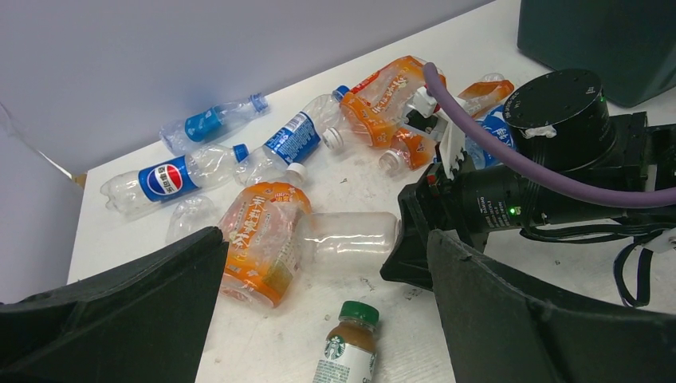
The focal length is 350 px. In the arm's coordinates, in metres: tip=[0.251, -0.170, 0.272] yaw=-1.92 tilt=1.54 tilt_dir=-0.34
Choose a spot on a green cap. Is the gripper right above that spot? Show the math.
Green cap: pixel (355, 310)
Going straight down, the gripper lands at: (386, 365)
Offset right in the picture ≈ -0.023 m
Offset up in the picture ≈ 0.043 m
Picture right, in the arm's axes = (cos(yaw), sin(yaw)) = (cos(-1.92), sin(-1.92)) = (-0.342, -0.940)
Picture up, in the arm's axes = (-sin(yaw), cos(yaw)) = (0.940, -0.342)
Move = offset right × picture right + offset up × picture up = -0.023 × (-0.342, -0.940) + 0.043 × (0.940, -0.342) = (0.048, 0.007) m
Target = tip + move = (0.251, -0.170) + (0.048, 0.007) = (0.299, -0.163) m
Length of the move = √(0.048² + 0.007²) = 0.049 m
Lined up (within 0.02 m)? 0.049 ≥ 0.02, so no
